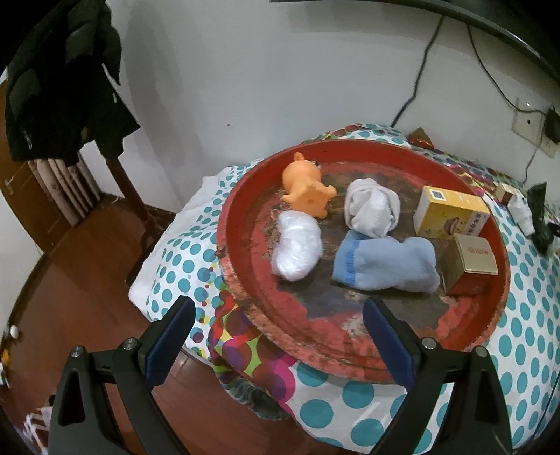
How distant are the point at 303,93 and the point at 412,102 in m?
0.244

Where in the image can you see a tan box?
(471, 264)

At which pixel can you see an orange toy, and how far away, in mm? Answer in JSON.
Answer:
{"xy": [306, 186], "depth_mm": 210}

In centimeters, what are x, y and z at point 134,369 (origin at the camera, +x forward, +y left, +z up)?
(4.9, 4.8, -4.3)

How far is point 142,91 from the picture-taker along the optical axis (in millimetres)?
569

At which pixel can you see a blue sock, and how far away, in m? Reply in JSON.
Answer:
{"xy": [385, 270], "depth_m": 0.156}

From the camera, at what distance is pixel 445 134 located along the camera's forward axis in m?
0.319

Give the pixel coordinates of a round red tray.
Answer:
[245, 291]

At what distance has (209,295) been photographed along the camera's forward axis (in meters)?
0.340

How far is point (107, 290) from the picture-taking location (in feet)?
3.120

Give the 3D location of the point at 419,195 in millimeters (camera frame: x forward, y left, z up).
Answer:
(252, -196, 59)

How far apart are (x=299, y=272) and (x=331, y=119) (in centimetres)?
41.5

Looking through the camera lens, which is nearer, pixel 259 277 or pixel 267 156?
pixel 259 277

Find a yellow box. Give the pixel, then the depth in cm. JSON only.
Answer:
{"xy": [450, 215], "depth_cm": 17.2}

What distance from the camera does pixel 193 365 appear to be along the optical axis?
26.69 inches

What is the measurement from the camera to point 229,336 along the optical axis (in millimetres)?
164

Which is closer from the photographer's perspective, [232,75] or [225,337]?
[225,337]

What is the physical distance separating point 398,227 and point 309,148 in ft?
0.569

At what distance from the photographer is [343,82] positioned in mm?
354

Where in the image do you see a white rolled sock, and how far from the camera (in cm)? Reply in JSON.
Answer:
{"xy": [371, 207], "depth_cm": 17.4}

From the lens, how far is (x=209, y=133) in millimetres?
618

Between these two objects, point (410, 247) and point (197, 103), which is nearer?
point (410, 247)

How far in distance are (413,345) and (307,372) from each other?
0.329 feet
